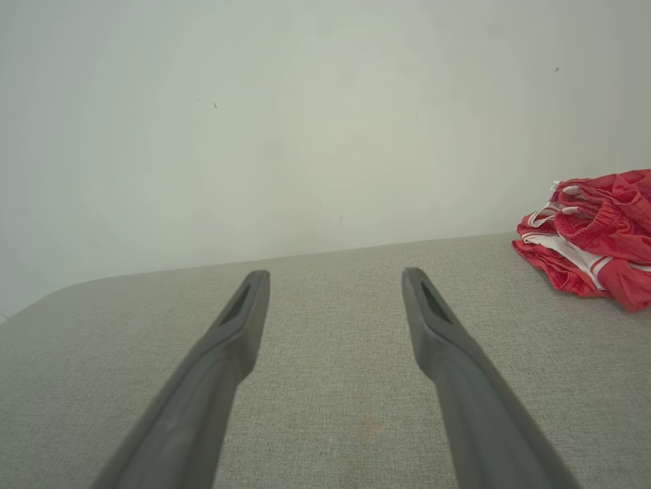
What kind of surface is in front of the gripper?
A grey, fabric-like surface
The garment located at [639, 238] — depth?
Its depth is about 9.9 in.
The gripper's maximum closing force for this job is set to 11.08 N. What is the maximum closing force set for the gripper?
The maximum closing force is set to 11.08 N.
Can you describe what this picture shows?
Two grey gripper fingers reach over a grey surface by a pale wall, with a crumpled red and white piece of clothing at the right edge.
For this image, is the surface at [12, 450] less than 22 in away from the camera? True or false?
True.
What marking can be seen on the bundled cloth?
White stripes or trim
